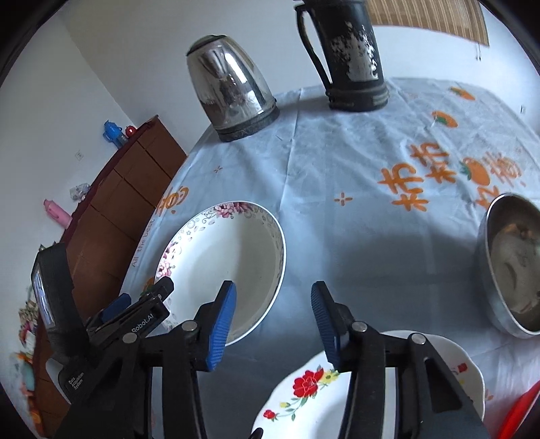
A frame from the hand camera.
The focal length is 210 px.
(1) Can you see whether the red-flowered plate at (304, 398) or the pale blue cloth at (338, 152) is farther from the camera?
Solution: the pale blue cloth
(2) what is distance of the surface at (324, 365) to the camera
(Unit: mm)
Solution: 119 millimeters
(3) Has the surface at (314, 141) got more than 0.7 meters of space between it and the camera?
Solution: no
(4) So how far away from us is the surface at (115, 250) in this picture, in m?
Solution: 1.443 meters
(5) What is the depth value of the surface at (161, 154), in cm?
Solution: 192.3 centimeters
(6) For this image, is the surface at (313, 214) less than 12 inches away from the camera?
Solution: yes
